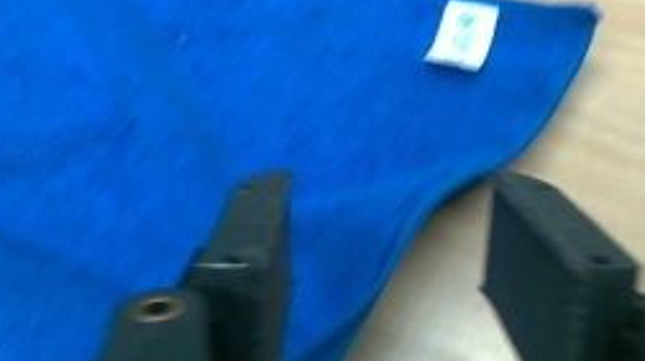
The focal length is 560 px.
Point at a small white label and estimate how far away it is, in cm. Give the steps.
Location: (469, 19)
Edges: (441, 27), (490, 43)
Size in pixels = sqrt((490 - 441)^2 + (43 - 27)^2) = 52 px
Actual size: about 2.0 cm
Depth = focal length * actual size / size in pixels = 560 * 2.0 / 52 = 21.5 cm
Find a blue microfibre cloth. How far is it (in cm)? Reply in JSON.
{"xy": [126, 57], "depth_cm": 22.4}
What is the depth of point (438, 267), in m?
0.170
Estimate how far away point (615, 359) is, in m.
0.072
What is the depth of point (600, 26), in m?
0.214
